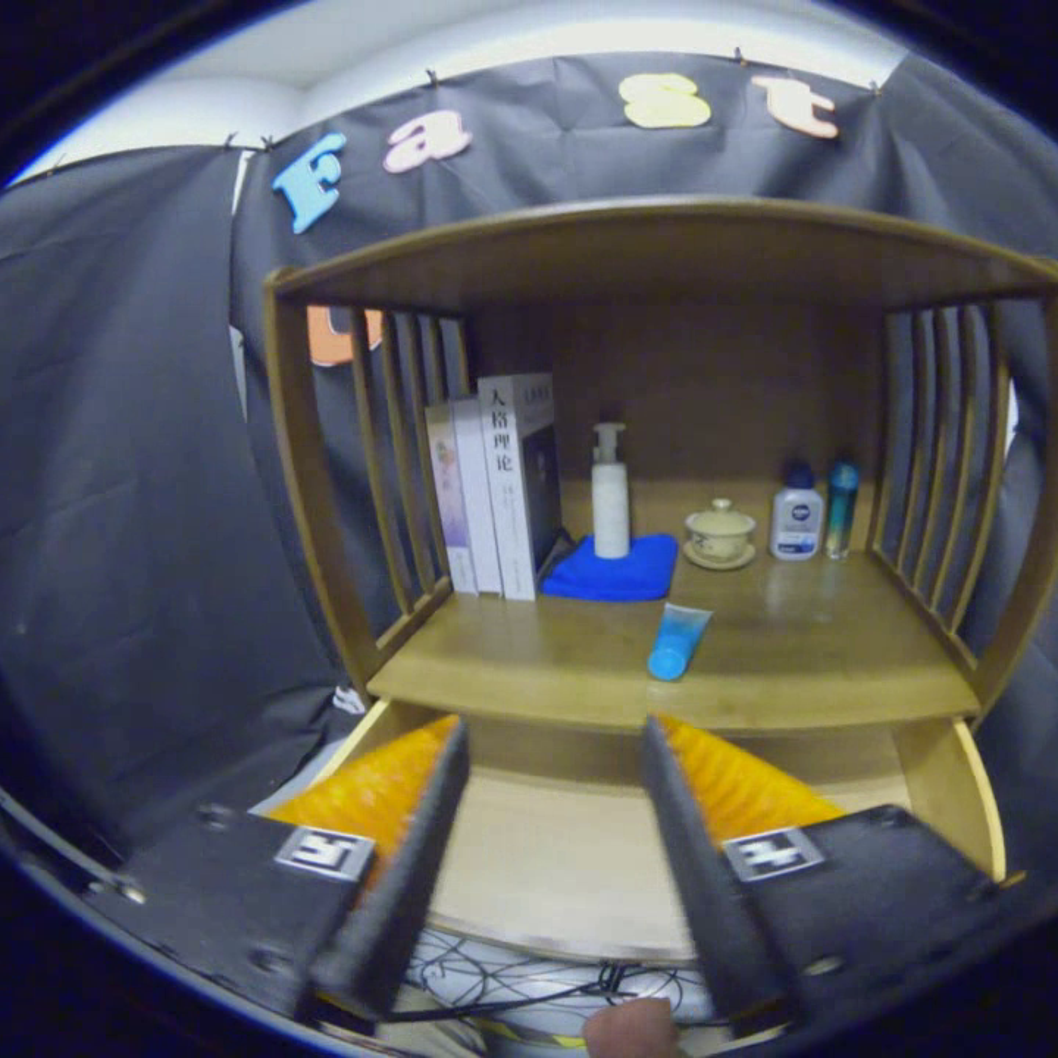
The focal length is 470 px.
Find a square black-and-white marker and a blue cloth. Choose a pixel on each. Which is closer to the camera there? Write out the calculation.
Square black-and-white marker: at (770, 854), depth ≈ 5.6 cm
Blue cloth: at (628, 578), depth ≈ 51.6 cm
Depths: 5.6 < 51.6
Closer to the camera: square black-and-white marker
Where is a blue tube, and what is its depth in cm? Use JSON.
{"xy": [679, 634], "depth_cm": 39.6}
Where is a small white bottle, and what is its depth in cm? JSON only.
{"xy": [797, 501], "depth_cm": 52.1}
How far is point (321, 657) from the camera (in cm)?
121.5
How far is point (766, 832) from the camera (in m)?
0.068
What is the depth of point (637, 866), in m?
0.290
